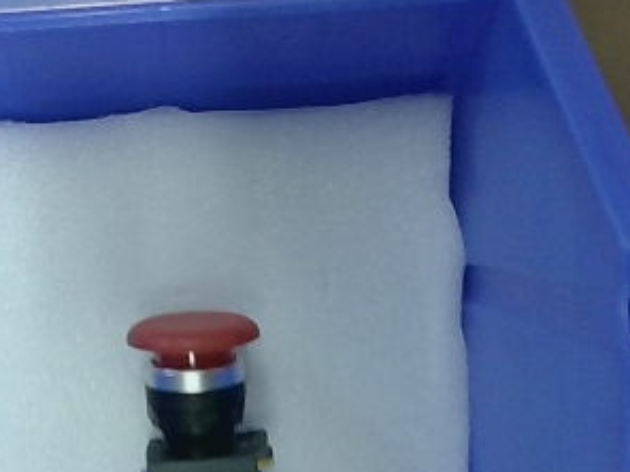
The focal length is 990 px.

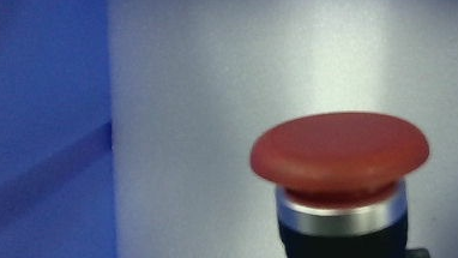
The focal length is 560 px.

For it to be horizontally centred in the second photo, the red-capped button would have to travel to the left.
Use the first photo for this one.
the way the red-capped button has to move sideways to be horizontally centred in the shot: right.
